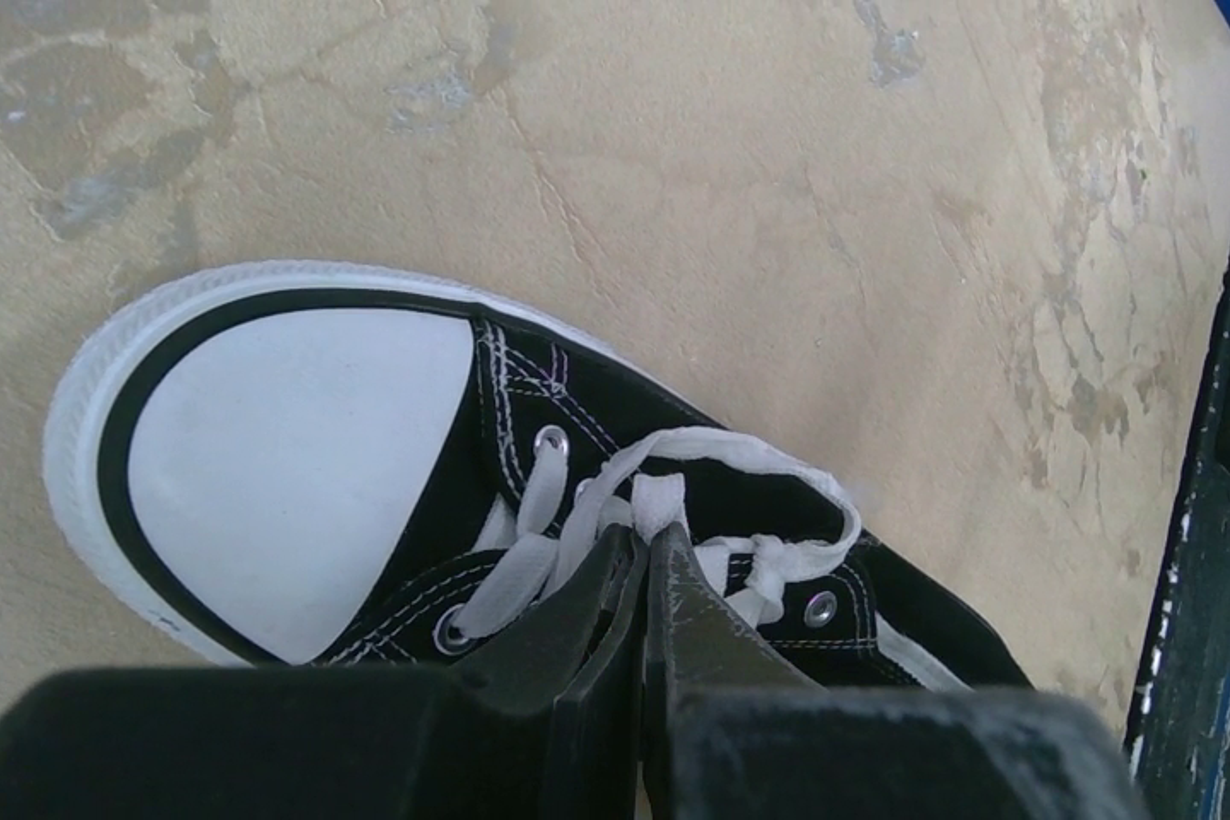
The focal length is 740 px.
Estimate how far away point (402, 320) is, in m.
0.137
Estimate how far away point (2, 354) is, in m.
0.131
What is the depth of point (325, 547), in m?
0.121
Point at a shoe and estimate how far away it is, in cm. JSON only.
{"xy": [347, 443], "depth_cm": 12.5}
